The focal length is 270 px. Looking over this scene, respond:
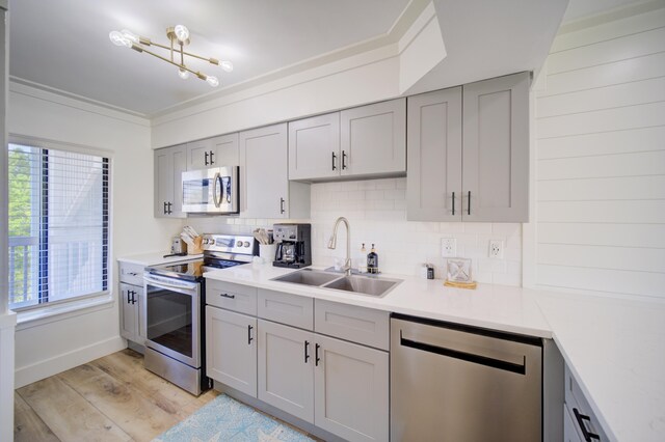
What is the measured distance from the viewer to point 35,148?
2.45 meters

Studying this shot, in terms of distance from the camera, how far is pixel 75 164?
2.69 metres

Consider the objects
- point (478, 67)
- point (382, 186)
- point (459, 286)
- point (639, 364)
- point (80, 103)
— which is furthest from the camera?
point (80, 103)

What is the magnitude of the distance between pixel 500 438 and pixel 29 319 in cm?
357

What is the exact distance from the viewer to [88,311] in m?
2.72

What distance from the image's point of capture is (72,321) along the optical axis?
261 centimetres

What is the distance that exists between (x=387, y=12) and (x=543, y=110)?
1.12m

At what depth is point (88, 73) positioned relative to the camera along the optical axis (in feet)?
7.14

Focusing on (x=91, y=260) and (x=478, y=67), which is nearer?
(x=478, y=67)

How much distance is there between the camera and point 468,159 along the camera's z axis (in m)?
1.61

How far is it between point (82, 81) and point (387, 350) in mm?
3205

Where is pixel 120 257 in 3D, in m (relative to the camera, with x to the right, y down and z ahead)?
(-2.31, 0.40, 2.93)

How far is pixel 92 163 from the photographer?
2.81 m

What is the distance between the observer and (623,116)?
1.49 meters

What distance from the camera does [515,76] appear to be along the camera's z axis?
4.87ft

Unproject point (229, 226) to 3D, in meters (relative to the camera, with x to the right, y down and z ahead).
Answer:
(-1.19, 0.07, 3.10)

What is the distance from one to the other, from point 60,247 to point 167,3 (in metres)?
2.51

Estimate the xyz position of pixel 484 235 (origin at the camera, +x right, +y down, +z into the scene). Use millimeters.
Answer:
(1046, 96, 1852)

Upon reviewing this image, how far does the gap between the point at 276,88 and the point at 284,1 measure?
0.85 meters

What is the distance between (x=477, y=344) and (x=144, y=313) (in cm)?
284

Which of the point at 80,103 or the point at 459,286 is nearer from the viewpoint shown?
the point at 459,286

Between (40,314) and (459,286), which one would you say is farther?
(40,314)

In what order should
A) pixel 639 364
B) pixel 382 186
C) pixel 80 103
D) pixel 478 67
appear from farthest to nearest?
pixel 80 103 → pixel 382 186 → pixel 478 67 → pixel 639 364
